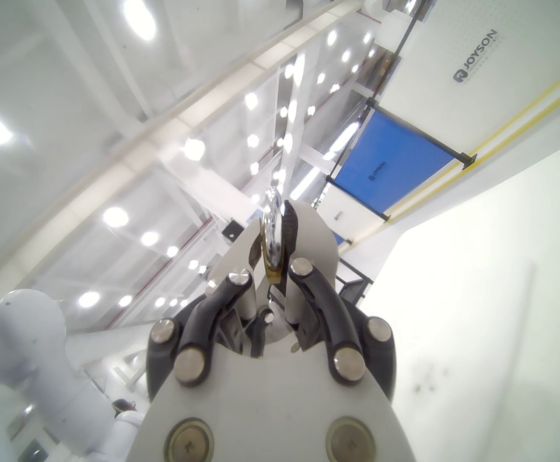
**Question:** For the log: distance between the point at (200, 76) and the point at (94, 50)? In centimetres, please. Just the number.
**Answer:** 135

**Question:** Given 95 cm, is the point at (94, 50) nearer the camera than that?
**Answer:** nope

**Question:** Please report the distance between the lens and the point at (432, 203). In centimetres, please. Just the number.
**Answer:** 200

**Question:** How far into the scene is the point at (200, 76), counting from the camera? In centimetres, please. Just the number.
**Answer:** 300

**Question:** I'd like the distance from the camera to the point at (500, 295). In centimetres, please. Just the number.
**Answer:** 24

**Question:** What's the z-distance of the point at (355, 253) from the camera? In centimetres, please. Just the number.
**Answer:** 326

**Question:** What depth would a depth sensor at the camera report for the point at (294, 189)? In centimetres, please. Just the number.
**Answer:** 620

